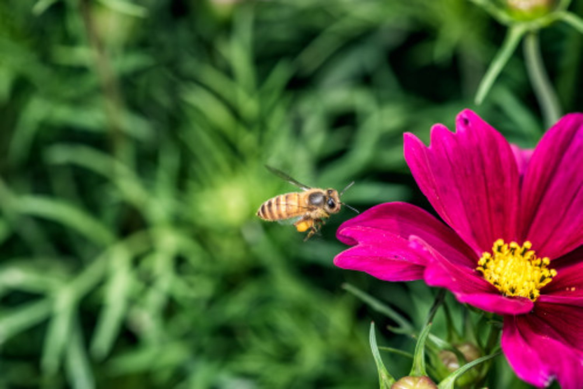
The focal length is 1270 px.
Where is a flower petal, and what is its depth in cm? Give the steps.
Location: (468, 179)
Edges: (438, 124), (505, 240)
Span in the image = sqrt((505 - 438)^2 + (240 - 124)^2) = 134 px
Actual span: about 1.9 cm
Depth = focal length * actual span / span in the image = 1270 * 1.9 / 134 = 18.0 cm
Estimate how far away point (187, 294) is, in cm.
25.9
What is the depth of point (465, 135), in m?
0.176
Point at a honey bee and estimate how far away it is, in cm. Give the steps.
Location: (302, 205)
Edges: (259, 207), (357, 211)
Span in the image = sqrt((357 - 259)^2 + (211 - 207)^2) = 98 px
Actual span: about 1.6 cm
Depth = focal length * actual span / span in the image = 1270 * 1.6 / 98 = 20.7 cm
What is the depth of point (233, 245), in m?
0.263
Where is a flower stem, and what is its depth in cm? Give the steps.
Location: (540, 79)
Edges: (528, 33), (553, 123)
Span in the image = sqrt((553 - 528)^2 + (123 - 33)^2) = 93 px
Actual span: about 1.6 cm
Depth = focal length * actual span / span in the image = 1270 * 1.6 / 93 = 21.8 cm
